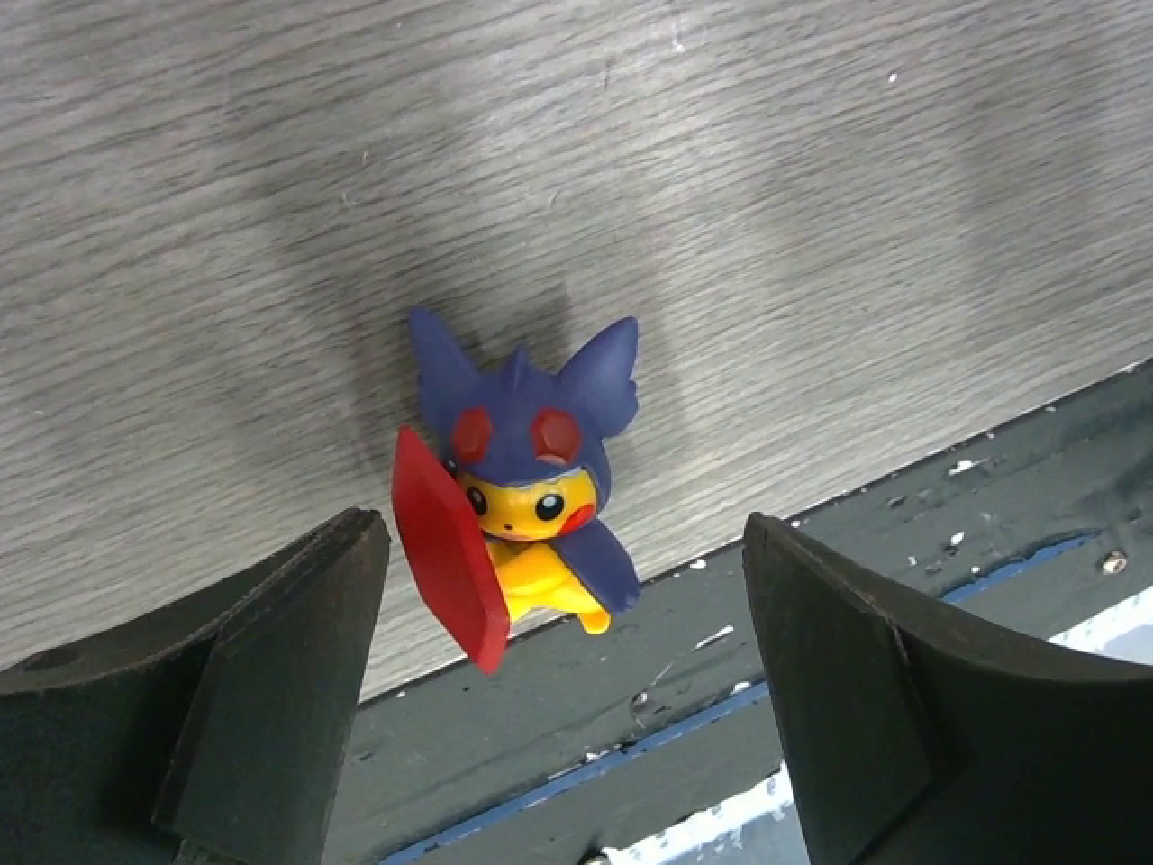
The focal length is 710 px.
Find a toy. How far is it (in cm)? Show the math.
Location: (507, 539)
Edge pixels: (393, 490), (609, 489)
Apparent size = sqrt((609 - 393)^2 + (490 - 489)^2) = 216 px
Actual size ≈ 4.3 cm
Distance from the camera = focal length * actual size / apparent size = 710 * 4.3 / 216 = 14.1 cm
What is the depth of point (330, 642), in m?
0.11
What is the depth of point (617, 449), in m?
0.18
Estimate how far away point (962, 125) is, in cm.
16.6
